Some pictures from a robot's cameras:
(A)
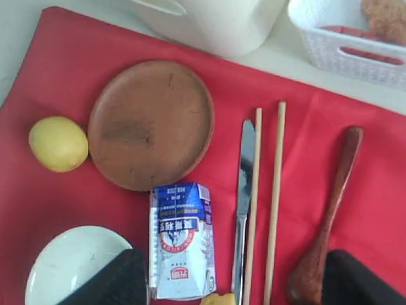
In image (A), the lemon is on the left.
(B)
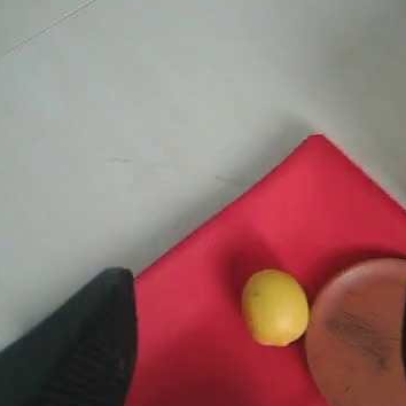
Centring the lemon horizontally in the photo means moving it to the left.
